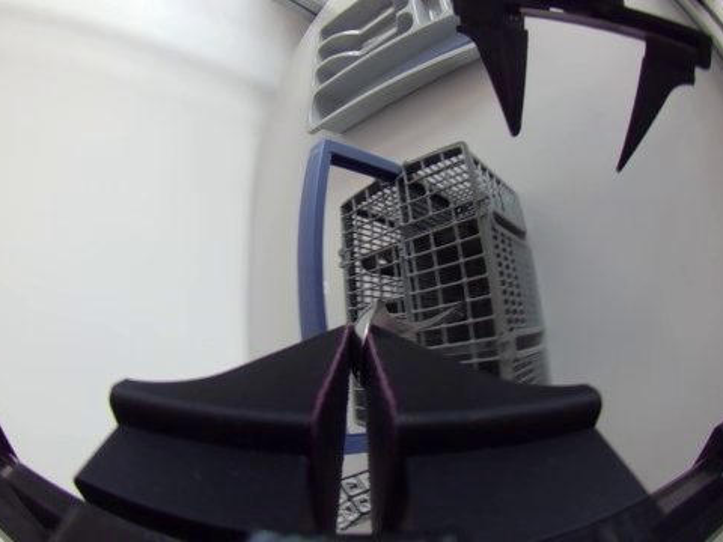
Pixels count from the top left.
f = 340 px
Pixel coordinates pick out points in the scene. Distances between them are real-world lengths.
Tell me the distance between point (157, 232) and point (496, 89).
=> 668 millimetres
Can you tell how much farther the camera is from point (433, 48) than from point (496, 89)?
=> 243 millimetres
How far is point (155, 225) from point (433, 48)?
=> 618 millimetres
Judge whether point (104, 328) lies more than 350 millimetres away from the camera.
=> Yes
Give the depth of point (235, 351) relative to the camera.
=> 695 millimetres
Checking: how far is point (155, 225) from my camera right now?
=> 615 millimetres
